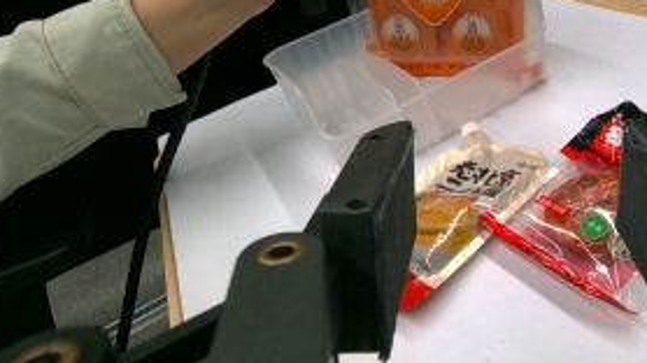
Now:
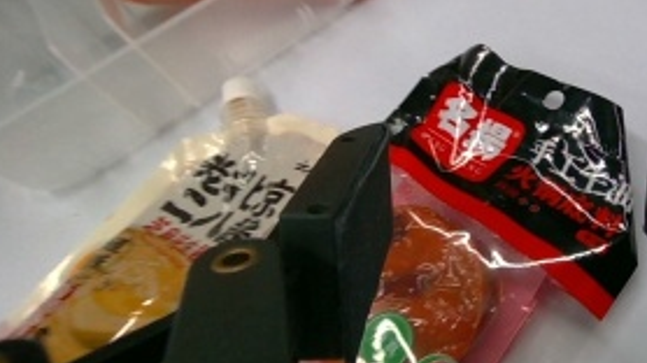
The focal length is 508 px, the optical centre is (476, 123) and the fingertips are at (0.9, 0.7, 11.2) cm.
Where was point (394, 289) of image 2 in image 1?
[600, 204]
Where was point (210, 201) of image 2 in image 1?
[464, 183]
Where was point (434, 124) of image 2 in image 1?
[602, 139]
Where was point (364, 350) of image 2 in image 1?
[582, 229]
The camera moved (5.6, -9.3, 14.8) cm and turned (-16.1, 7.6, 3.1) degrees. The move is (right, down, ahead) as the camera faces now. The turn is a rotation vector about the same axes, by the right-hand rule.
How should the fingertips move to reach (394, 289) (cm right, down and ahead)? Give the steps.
Match in image 1: (600, 204)
Lens distortion: small
Corrected for the turn = (600, 204) rotated by (16.1, -7.6, -3.1) degrees = (530, 55)
Disparity in y = 55 - 289 = -234 px
Pixels from centre = 55 - 123 = -68 px
Depth = (focal length * move down - pixels from centre * move ahead) / disparity = (508 * (-9.3) - (-68) * 14.8) / (-234) = (-4724.4 - (-1006.4)) / (-234) = -3718 / (-234) = 15.9 cm
Right of the camera = (x - centre x) * depth / focal length = (394 - 476) * 15.9 / 508 = -2.6 cm
Down from the camera = (y - centre y) * depth / focal length = (289 - 123) * 15.9 / 508 = 5.2 cm
Offset = (right, down, depth) - fingertips = (-2.6, 5.2, 15.9) - (0.9, 0.7, 11.2) = (-3.5, 4.5, 4.7) cm
Between the fingers? no
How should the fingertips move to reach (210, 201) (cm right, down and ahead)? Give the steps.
Match in image 1: (464, 183)
Lens distortion: small
Corrected for the turn = (464, 183) rotated by (16.1, -7.6, -3.1) degrees = (395, 41)
Disparity in x = 395 - 210 = 185 px
Pixels from centre = 395 - 476 = -81 px
Depth = (focal length * move right - pixels from centre * move ahead) / disparity = (508 * 5.6 - (-81) * 14.8) / 185 = (2844.8 - (-1198.8)) / 185 = 4043.6 / 185 = 21.9 cm
Right of the camera = (x - centre x) * depth / focal length = (210 - 476) * 21.9 / 508 = -11.5 cm
Down from the camera = (y - centre y) * depth / focal length = (201 - 123) * 21.9 / 508 = 3.4 cm
Offset = (right, down, depth) - fingertips = (-11.5, 3.4, 21.9) - (0.9, 0.7, 11.2) = (-12.4, 2.7, 10.7) cm
Between the fingers? no
